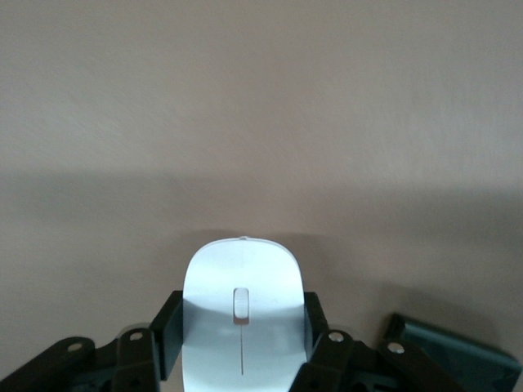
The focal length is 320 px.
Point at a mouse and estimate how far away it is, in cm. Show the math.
Pixel: (243, 310)
Edges: (183, 314), (303, 314)
Span in pixels = 303 − 183 = 120 px
True span ≈ 5.3 cm
Depth = focal length × true span ÷ span in pixels = 320 × 5.3 ÷ 120 = 14.1 cm
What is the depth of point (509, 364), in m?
0.176
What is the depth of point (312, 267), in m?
0.189
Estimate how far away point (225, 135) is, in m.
0.184
